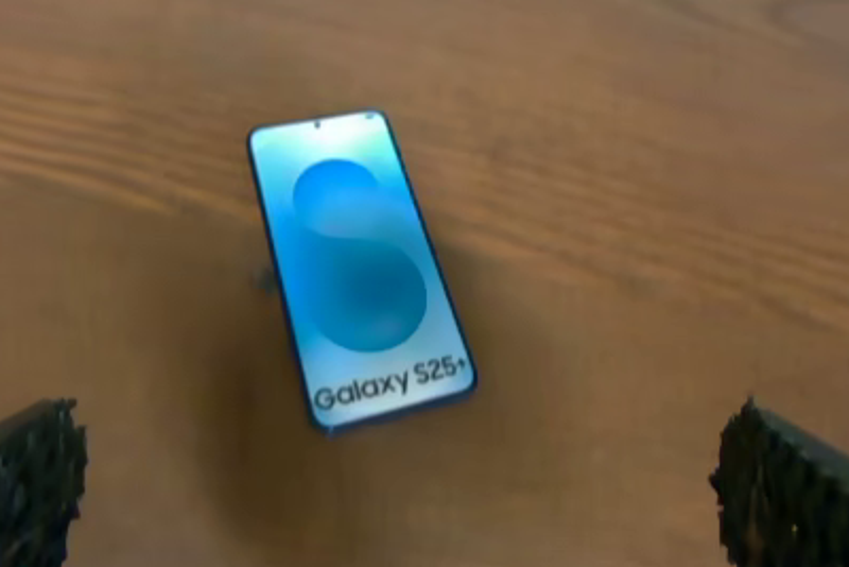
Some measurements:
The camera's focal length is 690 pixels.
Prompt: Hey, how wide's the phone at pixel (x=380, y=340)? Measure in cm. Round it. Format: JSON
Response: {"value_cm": 7}

